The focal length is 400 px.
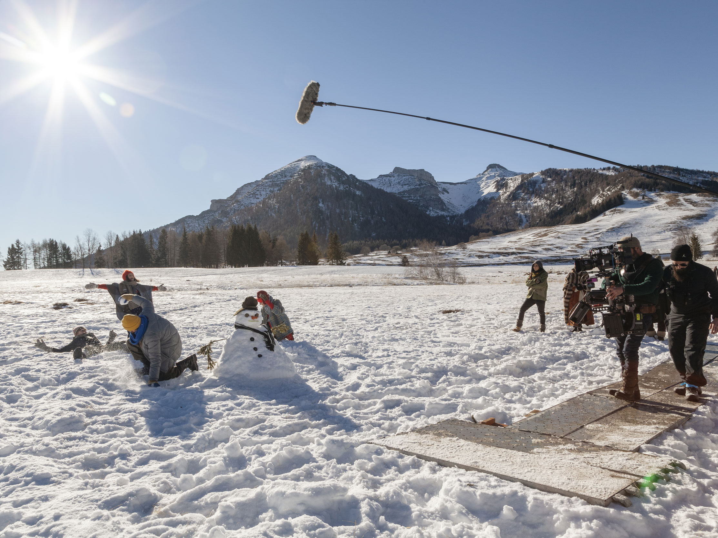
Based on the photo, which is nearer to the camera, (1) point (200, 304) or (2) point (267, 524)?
(2) point (267, 524)

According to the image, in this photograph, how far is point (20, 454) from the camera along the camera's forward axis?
13.3ft

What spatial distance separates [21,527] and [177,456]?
4.33ft

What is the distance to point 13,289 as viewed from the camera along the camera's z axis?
32.6 metres

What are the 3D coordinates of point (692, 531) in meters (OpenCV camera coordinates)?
(2.30, 1.81, 2.82)

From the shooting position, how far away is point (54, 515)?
9.94 ft

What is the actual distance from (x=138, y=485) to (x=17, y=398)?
12.6 ft

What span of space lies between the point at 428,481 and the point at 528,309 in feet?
42.6

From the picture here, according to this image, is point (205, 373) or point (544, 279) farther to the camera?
point (544, 279)

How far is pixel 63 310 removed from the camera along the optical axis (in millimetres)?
15378

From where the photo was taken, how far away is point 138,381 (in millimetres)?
6632

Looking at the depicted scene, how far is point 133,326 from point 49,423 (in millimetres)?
1845

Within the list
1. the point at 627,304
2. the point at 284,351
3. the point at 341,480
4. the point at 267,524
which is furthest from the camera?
the point at 284,351

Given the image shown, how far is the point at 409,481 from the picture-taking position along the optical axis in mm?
3533

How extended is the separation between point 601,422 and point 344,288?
28050 mm

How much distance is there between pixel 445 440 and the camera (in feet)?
14.5

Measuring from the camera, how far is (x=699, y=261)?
8068 centimetres

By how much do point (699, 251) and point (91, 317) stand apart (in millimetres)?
102048

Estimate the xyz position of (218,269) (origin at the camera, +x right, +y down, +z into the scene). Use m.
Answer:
(-20.74, 0.18, 59.16)

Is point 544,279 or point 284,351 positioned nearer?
point 284,351

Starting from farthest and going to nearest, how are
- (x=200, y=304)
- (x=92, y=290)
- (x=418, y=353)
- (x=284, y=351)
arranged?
1. (x=92, y=290)
2. (x=200, y=304)
3. (x=418, y=353)
4. (x=284, y=351)

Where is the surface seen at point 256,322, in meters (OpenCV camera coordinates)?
(-1.74, 0.91, 6.80)

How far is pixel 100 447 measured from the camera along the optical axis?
14.0 feet
